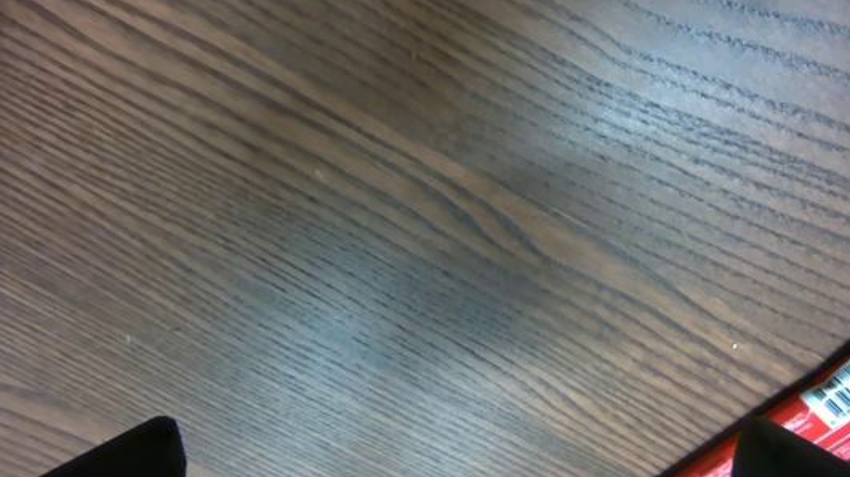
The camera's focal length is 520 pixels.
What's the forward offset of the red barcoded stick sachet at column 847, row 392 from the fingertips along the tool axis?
Moving straight along its axis, the tool tip reaches the level of the red barcoded stick sachet at column 847, row 392 after 64 mm.
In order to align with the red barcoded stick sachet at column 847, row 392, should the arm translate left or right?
From the hand's current position, the red barcoded stick sachet at column 847, row 392 is to the right.
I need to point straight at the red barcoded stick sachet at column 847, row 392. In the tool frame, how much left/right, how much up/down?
The in-plane displacement from the gripper axis to the red barcoded stick sachet at column 847, row 392 amounts to 133 mm right and 42 mm down.
